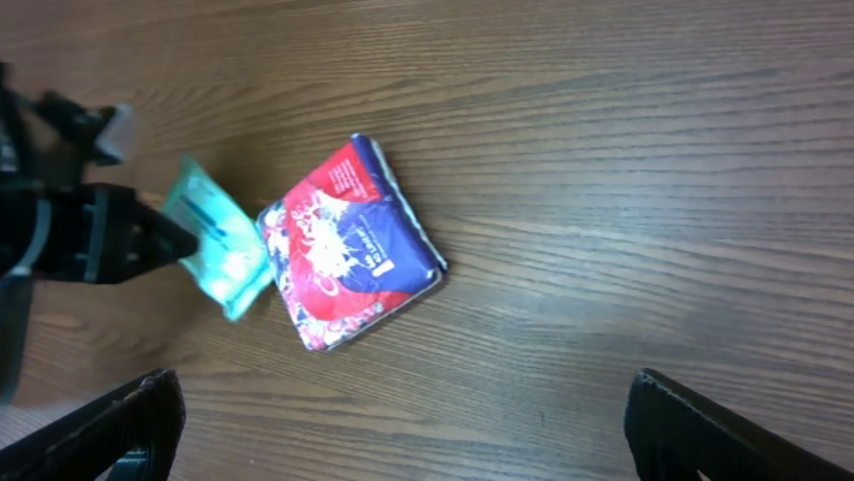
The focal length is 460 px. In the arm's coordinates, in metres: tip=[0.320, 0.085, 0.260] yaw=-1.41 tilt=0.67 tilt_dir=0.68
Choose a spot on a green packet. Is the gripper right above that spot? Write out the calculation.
Green packet: at (228, 266)
Going straight down, the gripper lands at: (534, 317)
Gap right in the picture ≈ -0.262 m
Gap up in the picture ≈ 0.039 m
Picture right, in the arm's axes = (cos(yaw), sin(yaw)) = (cos(-1.41), sin(-1.41)) = (0.160, -0.987)
Picture up, in the arm's axes = (-sin(yaw), cos(yaw)) = (0.987, 0.160)
Move = gap right × picture right + gap up × picture up = -0.262 × (0.160, -0.987) + 0.039 × (0.987, 0.160) = (-0.003, 0.265) m
Goal = tip + move = (0.320, 0.085) + (-0.003, 0.265) = (0.317, 0.350) m
Distance to move = √((-0.003)² + 0.265²) = 0.265 m
Lined up (within 0.02 m)? 0.265 ≥ 0.02, so no
